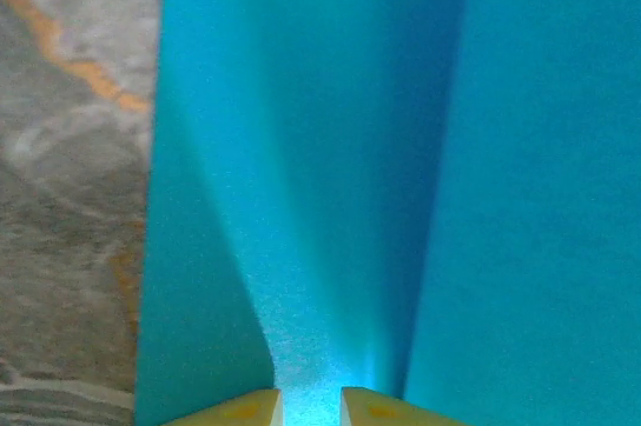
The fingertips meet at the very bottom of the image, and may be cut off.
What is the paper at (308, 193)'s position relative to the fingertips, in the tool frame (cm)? 0.0 centimetres left, 4.8 centimetres up and 0.2 centimetres back from the fingertips.
